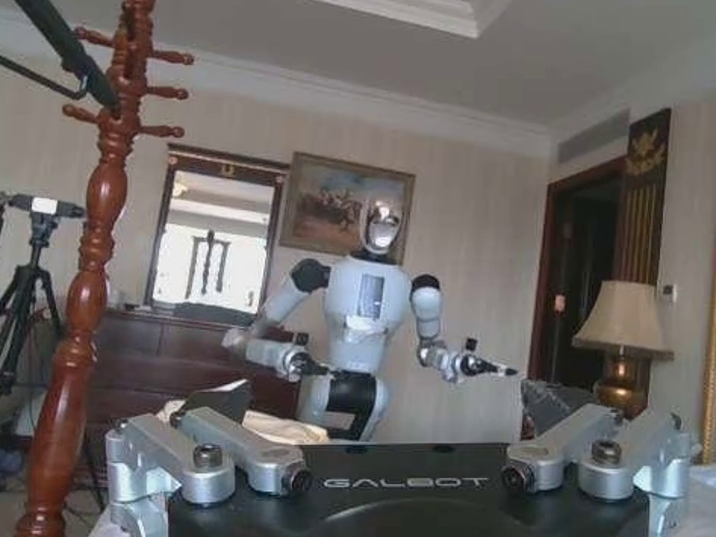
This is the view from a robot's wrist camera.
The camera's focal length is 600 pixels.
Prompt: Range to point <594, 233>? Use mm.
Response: Estimated at 4001 millimeters.

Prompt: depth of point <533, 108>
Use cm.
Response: Estimated at 387.7 centimeters.

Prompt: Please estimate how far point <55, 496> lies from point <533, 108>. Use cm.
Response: Around 353.6 centimeters, point to point.

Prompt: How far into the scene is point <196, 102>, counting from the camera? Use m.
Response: The camera is 3.722 meters from point <196, 102>.

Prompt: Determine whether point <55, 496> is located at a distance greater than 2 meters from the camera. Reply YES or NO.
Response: NO

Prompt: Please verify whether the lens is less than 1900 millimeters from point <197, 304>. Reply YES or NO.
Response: NO

